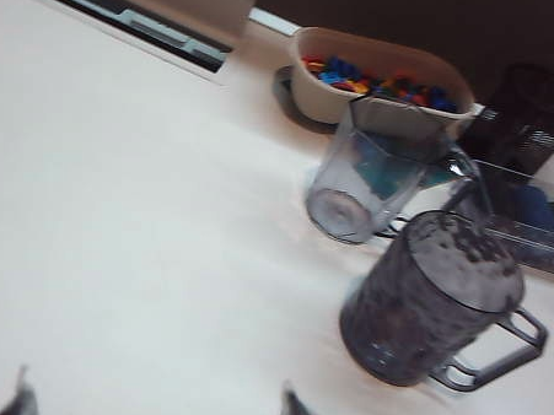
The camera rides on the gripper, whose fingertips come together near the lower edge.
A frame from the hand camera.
The distance from the fingertips to the dark mug @ 414,334 is 11.3 inches.
